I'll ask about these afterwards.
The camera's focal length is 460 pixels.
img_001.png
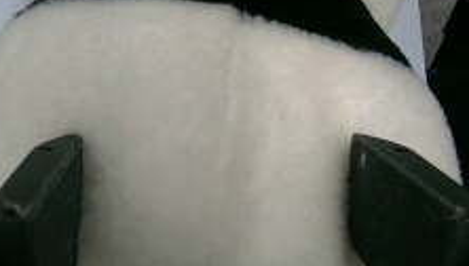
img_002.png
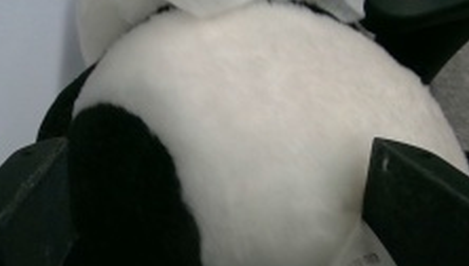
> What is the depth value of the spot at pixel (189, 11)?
5.5 inches
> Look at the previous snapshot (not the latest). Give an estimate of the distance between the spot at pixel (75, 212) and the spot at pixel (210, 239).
1.1 inches
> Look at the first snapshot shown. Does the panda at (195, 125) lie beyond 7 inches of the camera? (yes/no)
no
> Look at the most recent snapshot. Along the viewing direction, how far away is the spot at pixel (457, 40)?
15.7 inches
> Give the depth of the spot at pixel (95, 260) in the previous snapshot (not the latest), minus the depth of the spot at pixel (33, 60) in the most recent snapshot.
-6.4 inches
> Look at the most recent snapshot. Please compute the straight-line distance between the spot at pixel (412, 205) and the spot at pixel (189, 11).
3.4 inches
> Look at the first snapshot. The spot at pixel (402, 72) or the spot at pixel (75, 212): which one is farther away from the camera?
the spot at pixel (402, 72)
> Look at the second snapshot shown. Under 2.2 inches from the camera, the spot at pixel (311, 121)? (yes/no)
no
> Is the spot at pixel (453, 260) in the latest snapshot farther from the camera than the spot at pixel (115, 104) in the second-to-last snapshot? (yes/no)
no
